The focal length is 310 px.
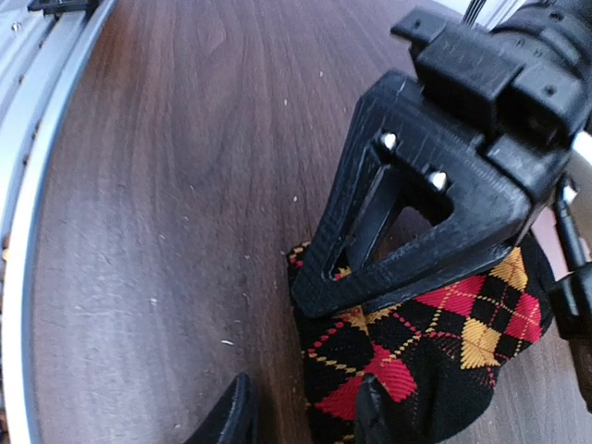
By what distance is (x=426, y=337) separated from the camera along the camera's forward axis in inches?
5.13

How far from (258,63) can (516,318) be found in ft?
0.789

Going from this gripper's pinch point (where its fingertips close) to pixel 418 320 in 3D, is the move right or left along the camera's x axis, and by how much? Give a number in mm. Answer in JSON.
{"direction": "right", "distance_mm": 54}

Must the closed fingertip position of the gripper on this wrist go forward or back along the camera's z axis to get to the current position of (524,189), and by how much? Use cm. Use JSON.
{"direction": "back", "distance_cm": 2.5}

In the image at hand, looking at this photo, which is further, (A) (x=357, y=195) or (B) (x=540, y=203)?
(A) (x=357, y=195)

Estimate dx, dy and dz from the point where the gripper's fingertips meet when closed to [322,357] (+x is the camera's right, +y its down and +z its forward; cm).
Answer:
(0.6, -0.7, 1.0)

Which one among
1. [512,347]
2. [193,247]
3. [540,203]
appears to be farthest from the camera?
[512,347]

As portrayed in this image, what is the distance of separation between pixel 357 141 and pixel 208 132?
0.091 metres

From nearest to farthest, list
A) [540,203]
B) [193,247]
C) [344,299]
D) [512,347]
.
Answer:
[540,203], [344,299], [193,247], [512,347]

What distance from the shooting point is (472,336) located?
14.0 cm

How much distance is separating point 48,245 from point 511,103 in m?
0.176

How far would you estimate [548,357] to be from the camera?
164 millimetres

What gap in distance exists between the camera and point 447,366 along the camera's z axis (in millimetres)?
117

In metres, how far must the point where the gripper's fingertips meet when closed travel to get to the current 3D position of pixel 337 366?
0.013

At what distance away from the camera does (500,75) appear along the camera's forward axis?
0.063 metres

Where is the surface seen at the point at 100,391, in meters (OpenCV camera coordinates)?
(-0.076, 0.065, 0.090)

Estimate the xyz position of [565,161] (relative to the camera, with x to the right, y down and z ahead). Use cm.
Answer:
(7.3, -1.6, 6.4)

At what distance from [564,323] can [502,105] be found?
3.07 inches

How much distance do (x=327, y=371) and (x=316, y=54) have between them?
22.3 cm

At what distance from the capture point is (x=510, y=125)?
7.1 cm

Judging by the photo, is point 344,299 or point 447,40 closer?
point 447,40

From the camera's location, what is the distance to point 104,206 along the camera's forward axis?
0.123m

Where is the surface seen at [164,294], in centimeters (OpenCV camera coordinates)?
(-5.5, 3.0, 11.6)

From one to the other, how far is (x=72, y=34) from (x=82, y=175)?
0.137m

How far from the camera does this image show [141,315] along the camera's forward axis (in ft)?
0.359

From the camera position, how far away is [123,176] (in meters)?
0.133
